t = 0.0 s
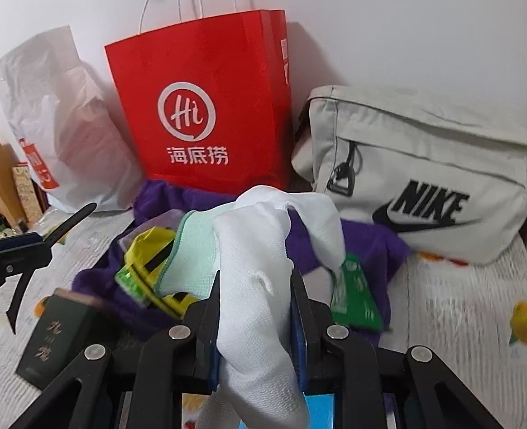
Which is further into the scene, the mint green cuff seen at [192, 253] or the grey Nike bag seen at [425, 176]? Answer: grey Nike bag
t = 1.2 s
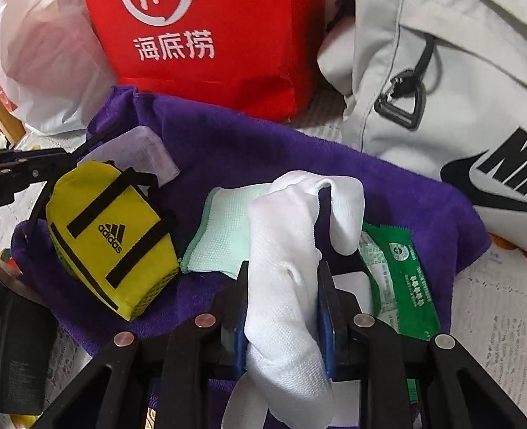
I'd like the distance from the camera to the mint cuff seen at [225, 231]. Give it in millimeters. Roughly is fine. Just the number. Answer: 183
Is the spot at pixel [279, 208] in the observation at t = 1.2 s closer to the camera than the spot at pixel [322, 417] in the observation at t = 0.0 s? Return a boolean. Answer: true
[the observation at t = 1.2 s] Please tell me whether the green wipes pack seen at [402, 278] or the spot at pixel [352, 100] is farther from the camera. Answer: spot at pixel [352, 100]
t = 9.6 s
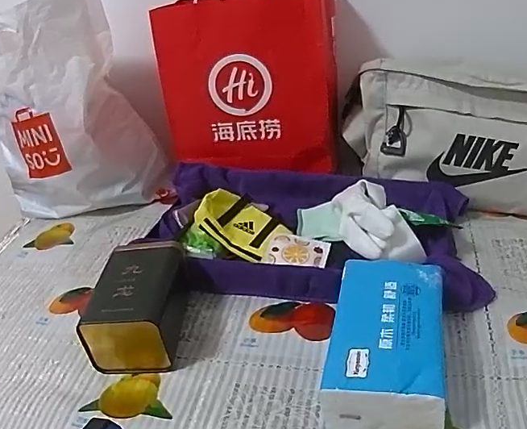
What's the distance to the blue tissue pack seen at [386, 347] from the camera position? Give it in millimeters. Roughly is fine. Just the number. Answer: 337
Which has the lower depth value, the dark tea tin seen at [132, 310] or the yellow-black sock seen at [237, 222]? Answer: dark tea tin
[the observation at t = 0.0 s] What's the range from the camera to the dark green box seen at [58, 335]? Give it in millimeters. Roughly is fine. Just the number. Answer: 201
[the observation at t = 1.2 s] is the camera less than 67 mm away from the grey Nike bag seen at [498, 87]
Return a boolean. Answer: false
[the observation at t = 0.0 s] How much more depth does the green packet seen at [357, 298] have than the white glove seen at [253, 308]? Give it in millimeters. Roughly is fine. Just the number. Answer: 148
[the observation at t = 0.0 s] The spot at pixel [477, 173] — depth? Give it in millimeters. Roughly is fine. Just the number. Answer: 251
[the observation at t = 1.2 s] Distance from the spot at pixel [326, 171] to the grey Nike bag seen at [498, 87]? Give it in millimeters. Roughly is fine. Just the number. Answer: 138
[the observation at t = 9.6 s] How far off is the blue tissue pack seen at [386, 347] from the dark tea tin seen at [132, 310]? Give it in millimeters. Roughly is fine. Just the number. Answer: 213
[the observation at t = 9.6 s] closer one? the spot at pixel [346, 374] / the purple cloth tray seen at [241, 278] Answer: spot at pixel [346, 374]
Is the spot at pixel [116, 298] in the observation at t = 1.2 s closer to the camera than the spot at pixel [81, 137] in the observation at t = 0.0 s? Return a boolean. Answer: true
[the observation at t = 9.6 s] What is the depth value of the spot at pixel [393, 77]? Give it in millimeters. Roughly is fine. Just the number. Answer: 607
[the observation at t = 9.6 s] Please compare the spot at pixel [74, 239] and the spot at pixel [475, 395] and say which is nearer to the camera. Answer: spot at pixel [475, 395]
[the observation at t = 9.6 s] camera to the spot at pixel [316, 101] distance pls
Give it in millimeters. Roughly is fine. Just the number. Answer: 635
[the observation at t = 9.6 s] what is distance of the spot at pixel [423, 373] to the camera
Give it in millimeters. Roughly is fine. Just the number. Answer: 315
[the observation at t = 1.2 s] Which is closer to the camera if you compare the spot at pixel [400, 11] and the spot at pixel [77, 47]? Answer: spot at pixel [400, 11]
